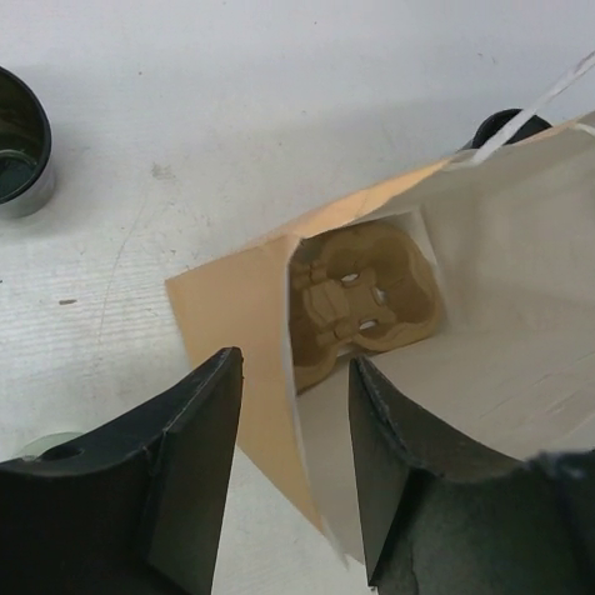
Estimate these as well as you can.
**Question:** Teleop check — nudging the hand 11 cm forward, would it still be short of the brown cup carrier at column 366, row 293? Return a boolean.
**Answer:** true

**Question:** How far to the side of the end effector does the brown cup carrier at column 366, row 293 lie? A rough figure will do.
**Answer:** 4 cm to the right

